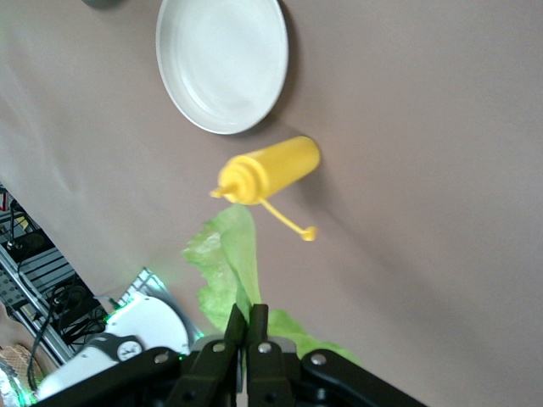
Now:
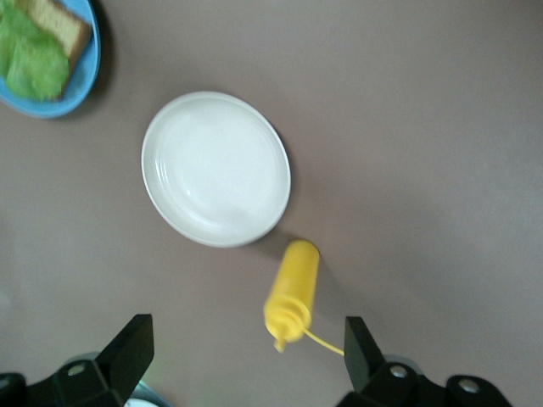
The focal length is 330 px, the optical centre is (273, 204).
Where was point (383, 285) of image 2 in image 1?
[388, 198]
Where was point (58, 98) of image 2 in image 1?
out of view
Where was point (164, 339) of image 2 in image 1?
[177, 240]
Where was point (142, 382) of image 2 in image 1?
[160, 282]
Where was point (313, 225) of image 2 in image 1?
[315, 118]
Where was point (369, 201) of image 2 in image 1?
[378, 88]
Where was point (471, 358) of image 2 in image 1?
[494, 309]
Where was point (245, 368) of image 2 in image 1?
hidden
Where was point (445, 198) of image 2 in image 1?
[473, 83]
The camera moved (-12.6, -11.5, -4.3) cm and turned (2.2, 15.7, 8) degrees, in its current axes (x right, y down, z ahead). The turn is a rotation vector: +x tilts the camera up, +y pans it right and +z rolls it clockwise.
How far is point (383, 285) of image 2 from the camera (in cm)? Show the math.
Same point in image 1: (388, 198)
Lens distortion: small
Corrected for the turn = (388, 198) rotated by (-2.2, -15.7, -8) degrees = (293, 202)
Disparity in x = 293 − 383 = -90 px
Pixels from centre = 293 − 273 = 20 px
Depth = (focal length × move right − pixels from centre × move ahead) ÷ disparity = (330 × (-12.6) − 20 × (-4.3)) ÷ (-90) = (-4158 − (-86)) ÷ (-90) = -4072 ÷ (-90) = 45.2 cm
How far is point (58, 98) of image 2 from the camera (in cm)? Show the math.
Same point in image 1: out of view, so can't triangulate
Depth by eye ≈ 42.6 cm
